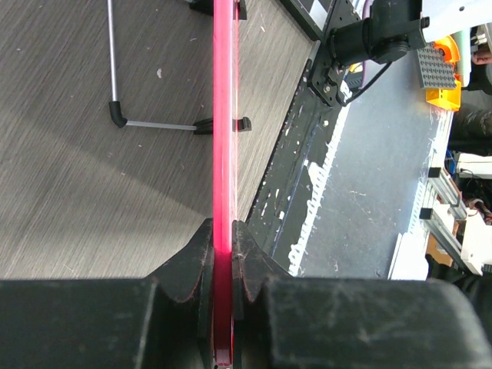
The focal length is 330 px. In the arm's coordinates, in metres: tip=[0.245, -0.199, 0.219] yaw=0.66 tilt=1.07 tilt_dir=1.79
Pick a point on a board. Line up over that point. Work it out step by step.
Board: pixel (221, 115)
Spot straight below the gripper: (88, 212)
Error right in the picture ≈ -0.030 m, after correcting for the viewing angle (in raw pixels, the point is right of the landing spot)
Error up in the picture ≈ 0.038 m
Picture right, in the arm's axes = (cos(yaw), sin(yaw)) = (cos(0.66), sin(0.66)) = (0.790, 0.613)
Picture up, in the arm's axes = (-sin(yaw), cos(yaw)) = (-0.613, 0.790)
Move = error right × picture right + error up × picture up = -0.030 × (0.790, 0.613) + 0.038 × (-0.613, 0.790) = (-0.047, 0.012) m
New position = tip + move = (0.245, -0.199) + (-0.047, 0.012) = (0.198, -0.187) m
Length of the move = √((-0.047)² + 0.012²) = 0.049 m
Lined up before moving (within 0.02 m)? 0.049 ≥ 0.02, so no
